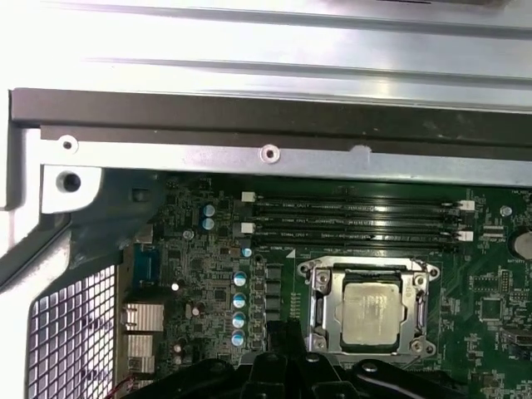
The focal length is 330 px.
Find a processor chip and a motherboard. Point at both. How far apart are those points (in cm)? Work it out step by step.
Processor chip: at (371, 307), depth ≈ 22.6 cm
Motherboard: at (405, 274), depth ≈ 22.8 cm
Gap across the image ≈ 3.2 cm
Depth gap = 22.8 - 22.6 = 0.2 cm
Straight-line distance = √(gap across the image² + depth gap²) = √(3.2² + 0.2²) = 3.2 cm
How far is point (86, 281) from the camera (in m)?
0.160
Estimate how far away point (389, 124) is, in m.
0.082
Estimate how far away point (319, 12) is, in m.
0.253
